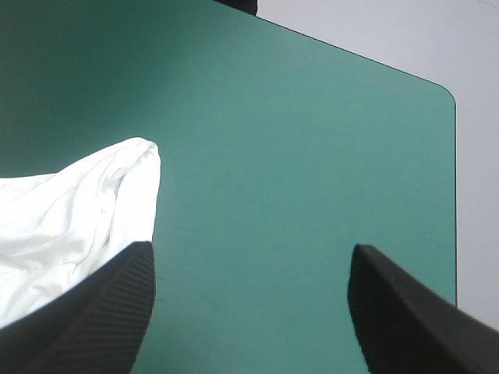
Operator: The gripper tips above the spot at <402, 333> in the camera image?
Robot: yes
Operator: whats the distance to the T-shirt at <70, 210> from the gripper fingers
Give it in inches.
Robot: 13.5 in
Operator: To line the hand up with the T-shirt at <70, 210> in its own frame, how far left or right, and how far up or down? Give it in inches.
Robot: 7.4 in left / 4.4 in down
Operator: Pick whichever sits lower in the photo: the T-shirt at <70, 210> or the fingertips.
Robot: the fingertips
